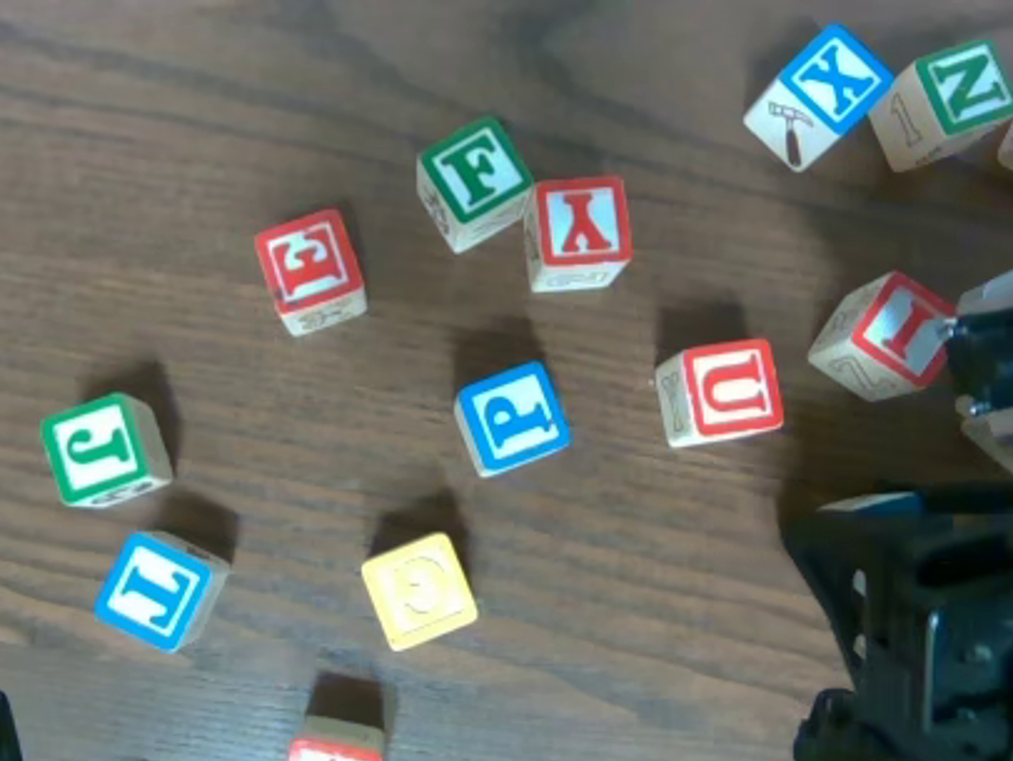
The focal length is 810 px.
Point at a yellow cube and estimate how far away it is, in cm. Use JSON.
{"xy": [412, 575], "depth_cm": 26.2}
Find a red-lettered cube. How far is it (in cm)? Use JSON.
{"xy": [303, 248], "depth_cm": 27.2}
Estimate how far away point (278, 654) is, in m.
0.289
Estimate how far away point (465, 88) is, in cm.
30.8
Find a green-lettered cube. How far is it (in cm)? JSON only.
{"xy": [103, 435], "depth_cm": 26.6}
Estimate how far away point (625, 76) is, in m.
0.308
